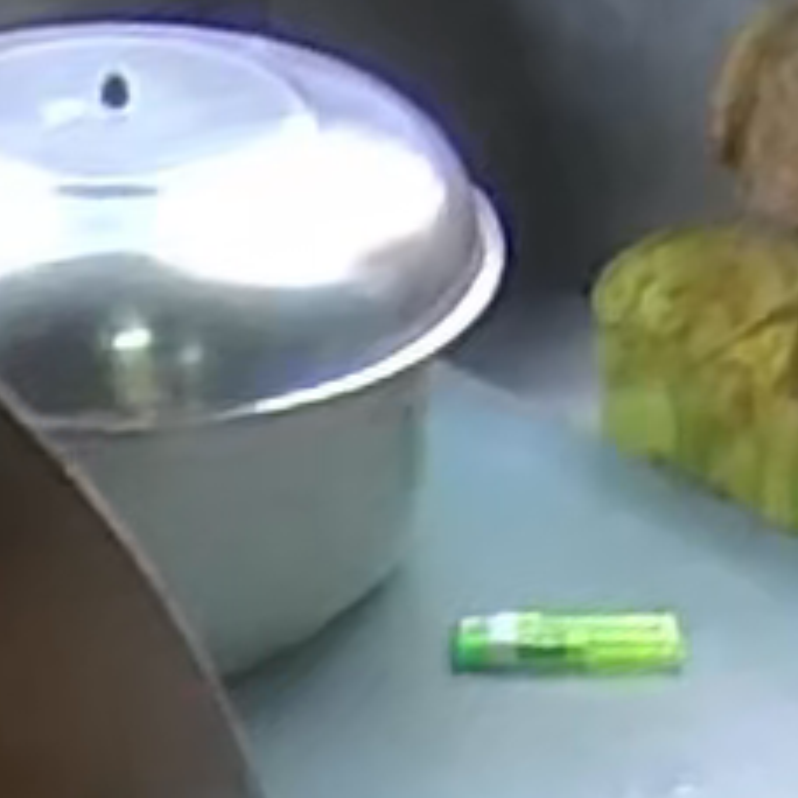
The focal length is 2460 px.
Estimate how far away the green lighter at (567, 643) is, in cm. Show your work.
Endpoints: (451, 643), (685, 643)
True span ≈ 8.2 cm
Span in the image = 685 - 451 = 234 px
Depth = focal length * true span / span in the image = 2460 * 8.2 / 234 = 86.2 cm
